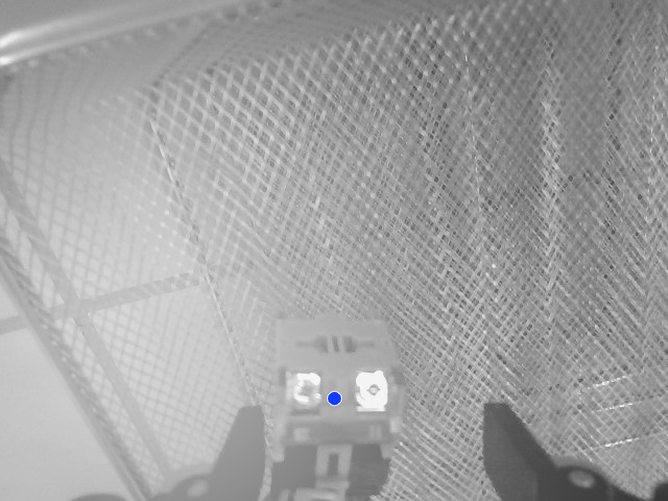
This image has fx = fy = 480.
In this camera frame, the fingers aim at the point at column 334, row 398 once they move up.
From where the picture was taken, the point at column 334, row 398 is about thirteen centimetres away.
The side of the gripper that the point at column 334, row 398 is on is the left.
